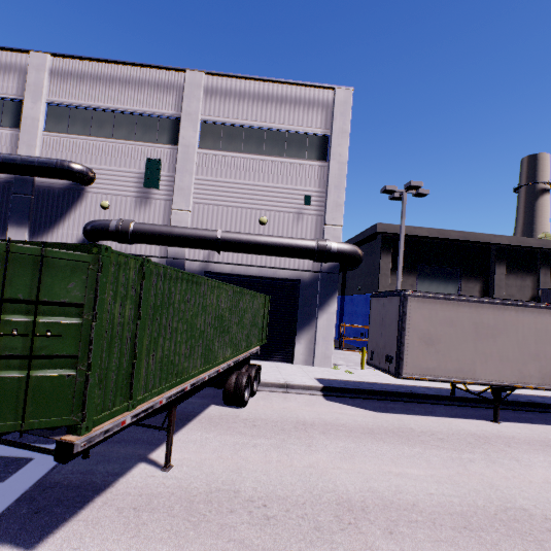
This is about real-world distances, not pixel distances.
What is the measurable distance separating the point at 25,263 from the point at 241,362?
944 cm

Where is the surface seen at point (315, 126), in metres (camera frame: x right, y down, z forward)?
(2.11, -8.02, 18.36)

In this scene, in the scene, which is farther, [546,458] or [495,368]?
[495,368]

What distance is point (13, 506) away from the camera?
427 centimetres

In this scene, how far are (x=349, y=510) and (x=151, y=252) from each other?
14686 millimetres

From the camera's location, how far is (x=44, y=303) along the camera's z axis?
3336 mm

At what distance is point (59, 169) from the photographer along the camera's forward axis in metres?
15.5

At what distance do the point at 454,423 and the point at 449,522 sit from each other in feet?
19.9

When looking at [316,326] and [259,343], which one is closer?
[259,343]

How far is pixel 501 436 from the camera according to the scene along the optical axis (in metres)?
9.75

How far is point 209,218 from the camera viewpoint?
17.2 meters

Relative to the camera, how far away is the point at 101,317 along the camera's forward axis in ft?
12.1

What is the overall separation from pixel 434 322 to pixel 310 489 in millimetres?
7256

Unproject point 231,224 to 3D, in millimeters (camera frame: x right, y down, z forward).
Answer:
(-2370, -2681, 17353)

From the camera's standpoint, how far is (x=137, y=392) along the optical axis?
177 inches

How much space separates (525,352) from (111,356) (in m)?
12.6

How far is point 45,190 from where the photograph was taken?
1641cm

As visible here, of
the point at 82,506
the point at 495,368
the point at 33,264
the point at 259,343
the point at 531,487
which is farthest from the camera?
the point at 259,343

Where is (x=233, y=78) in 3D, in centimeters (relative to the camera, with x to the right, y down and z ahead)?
(-232, -1051, 1807)

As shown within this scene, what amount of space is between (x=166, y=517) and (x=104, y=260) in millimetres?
3730

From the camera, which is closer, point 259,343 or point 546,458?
point 546,458

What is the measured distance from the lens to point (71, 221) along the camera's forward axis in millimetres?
16423

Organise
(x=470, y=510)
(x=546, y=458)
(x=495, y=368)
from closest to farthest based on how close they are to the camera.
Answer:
(x=470, y=510) → (x=546, y=458) → (x=495, y=368)
